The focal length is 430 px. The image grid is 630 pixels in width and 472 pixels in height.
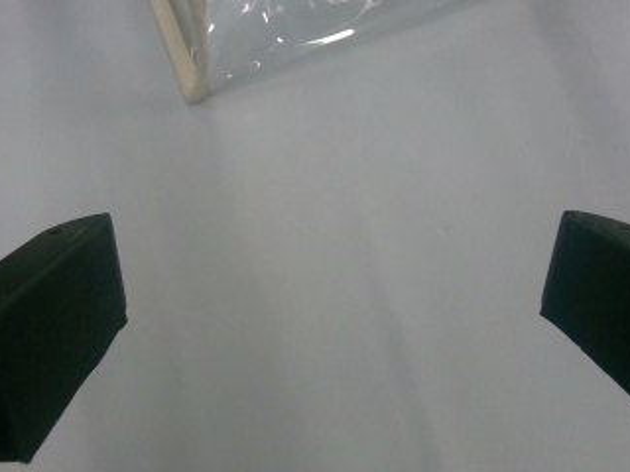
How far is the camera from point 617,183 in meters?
0.21

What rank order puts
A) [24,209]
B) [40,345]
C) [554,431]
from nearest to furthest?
[40,345] → [554,431] → [24,209]

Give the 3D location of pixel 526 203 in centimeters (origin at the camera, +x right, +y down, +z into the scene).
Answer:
(10.2, -1.6, 20.8)

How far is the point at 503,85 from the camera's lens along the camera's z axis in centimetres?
21.9

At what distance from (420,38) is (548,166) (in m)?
0.09

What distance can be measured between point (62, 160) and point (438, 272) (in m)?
0.20

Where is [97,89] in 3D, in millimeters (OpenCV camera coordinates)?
(-119, -80, 228)

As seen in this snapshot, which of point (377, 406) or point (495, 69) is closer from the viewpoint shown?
point (377, 406)

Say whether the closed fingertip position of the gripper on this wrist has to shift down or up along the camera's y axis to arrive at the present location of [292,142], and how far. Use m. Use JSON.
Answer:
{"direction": "up", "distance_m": 0.054}

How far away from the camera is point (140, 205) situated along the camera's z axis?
8.48 inches

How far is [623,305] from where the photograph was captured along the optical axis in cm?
7.4

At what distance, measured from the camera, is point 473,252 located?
0.672 ft

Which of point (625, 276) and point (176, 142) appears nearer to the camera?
point (625, 276)

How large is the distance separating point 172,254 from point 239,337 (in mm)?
53

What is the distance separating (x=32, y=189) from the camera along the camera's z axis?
0.22 m

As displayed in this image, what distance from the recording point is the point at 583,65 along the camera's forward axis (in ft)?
0.72

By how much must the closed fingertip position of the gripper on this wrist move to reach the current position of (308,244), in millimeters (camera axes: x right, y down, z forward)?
(-9, -2, 96)

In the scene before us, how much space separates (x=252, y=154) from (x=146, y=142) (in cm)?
5.7

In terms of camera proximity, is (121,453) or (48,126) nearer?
(121,453)

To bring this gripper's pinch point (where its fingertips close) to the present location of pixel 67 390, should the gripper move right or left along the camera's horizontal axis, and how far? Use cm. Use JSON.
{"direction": "left", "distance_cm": 4.5}

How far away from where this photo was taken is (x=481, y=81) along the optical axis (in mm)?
220

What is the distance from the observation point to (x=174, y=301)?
0.21 m

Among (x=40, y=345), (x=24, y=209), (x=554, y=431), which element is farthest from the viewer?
(x=24, y=209)

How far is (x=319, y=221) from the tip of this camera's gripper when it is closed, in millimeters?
99

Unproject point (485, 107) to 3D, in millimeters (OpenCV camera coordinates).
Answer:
(86, -65, 218)

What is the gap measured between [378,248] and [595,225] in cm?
13.0

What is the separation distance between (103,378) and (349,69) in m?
0.20
